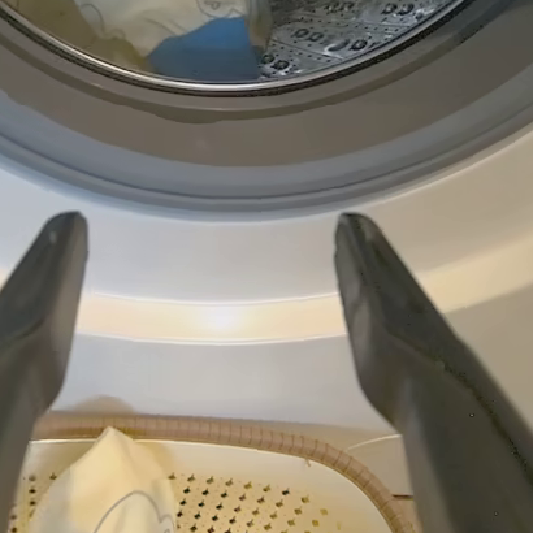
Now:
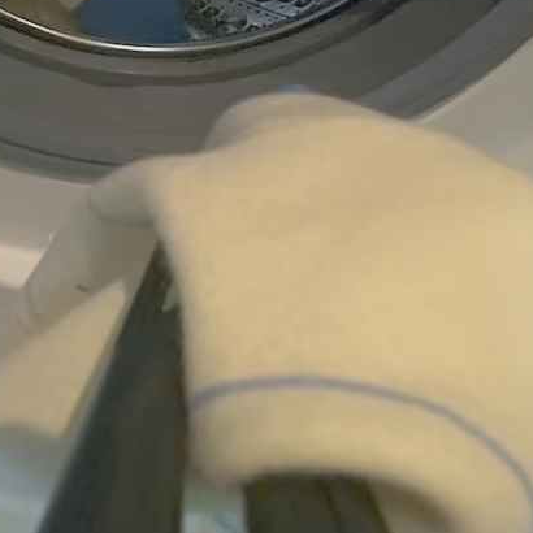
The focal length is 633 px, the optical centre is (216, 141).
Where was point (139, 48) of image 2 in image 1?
[218, 87]
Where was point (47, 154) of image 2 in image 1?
[130, 188]
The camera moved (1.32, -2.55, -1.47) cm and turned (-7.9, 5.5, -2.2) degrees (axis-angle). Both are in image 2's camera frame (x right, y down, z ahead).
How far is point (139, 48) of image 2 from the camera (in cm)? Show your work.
In image 1: (218, 87)
Lens distortion: small
Corrected for the turn = (218, 87) rotated by (7.9, -5.5, 2.2) degrees = (160, -4)
Parallax in y = -4 - 48 = -52 px
Pixels from centre = -4 - 141 = -145 px
Depth = (focal length * move down - pixels from centre * move ahead) / parallax = (633 * (-2.55) - (-145) * (-1.47)) / (-52) = (-1614.15 - 213.15) / (-52) = -1827.3 / (-52) = 35.1 cm
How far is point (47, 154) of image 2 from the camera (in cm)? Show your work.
In image 1: (130, 188)
Lens distortion: small
Corrected for the turn = (130, 188) rotated by (7.9, -5.5, 2.2) degrees = (67, 96)
Parallax in y = 96 - 154 = -58 px
Pixels from centre = 96 - 141 = -45 px
Depth = (focal length * move down - pixels from centre * move ahead) / parallax = (633 * (-2.55) - (-45) * (-1.47)) / (-58) = (-1614.15 - 66.15) / (-58) = -1680.3 / (-58) = 29.0 cm
